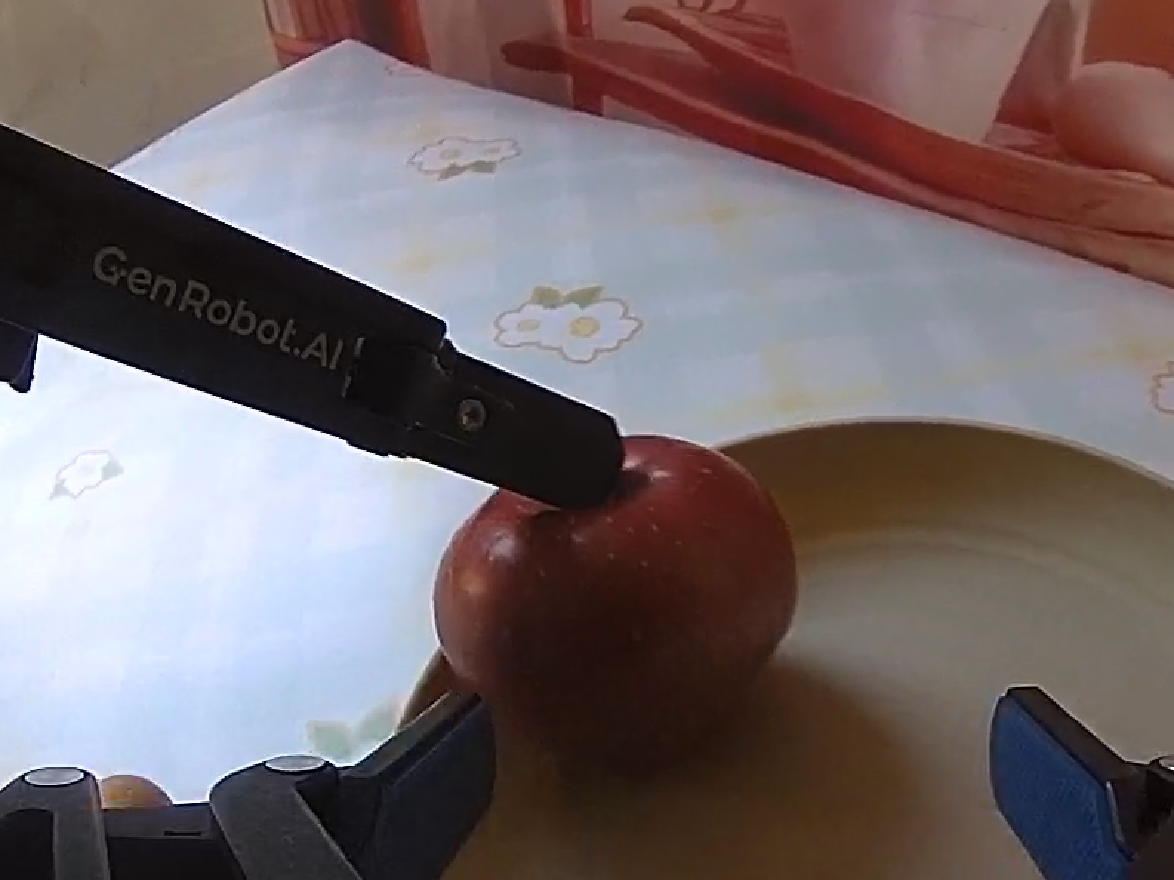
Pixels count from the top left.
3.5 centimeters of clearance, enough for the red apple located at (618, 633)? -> No.
